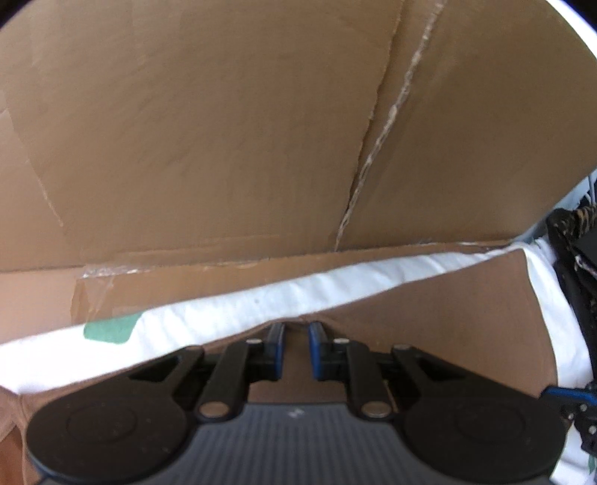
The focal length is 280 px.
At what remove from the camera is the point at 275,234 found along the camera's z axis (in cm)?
19.9

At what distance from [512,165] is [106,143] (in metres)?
0.260

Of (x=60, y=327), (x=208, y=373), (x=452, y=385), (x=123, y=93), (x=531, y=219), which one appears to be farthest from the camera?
(x=531, y=219)

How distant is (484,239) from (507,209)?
48 mm

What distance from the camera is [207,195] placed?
0.167 meters

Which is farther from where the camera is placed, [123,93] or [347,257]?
[347,257]

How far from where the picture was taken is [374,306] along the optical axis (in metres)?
0.165

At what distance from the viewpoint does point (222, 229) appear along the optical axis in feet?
0.628

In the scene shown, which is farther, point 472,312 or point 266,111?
point 472,312

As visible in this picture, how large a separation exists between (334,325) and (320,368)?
0.060 m

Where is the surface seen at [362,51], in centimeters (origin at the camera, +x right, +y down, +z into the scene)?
(3.4, -10.7, 10.6)

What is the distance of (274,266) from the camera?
7.86 inches

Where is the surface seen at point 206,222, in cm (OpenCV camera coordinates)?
(-6.1, -3.0, 18.4)

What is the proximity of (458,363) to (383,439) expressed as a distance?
12.7cm

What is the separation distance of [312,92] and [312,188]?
64 mm

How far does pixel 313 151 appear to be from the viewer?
151 millimetres

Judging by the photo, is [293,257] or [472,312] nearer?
[472,312]

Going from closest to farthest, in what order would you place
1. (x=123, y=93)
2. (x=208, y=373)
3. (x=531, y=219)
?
(x=208, y=373), (x=123, y=93), (x=531, y=219)

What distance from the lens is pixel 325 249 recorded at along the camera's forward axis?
0.704 ft

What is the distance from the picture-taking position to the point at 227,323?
16.0cm

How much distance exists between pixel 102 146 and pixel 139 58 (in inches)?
2.38

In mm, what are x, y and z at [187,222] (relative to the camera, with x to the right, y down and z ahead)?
(-75, -29, 182)

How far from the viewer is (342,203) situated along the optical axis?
181 millimetres
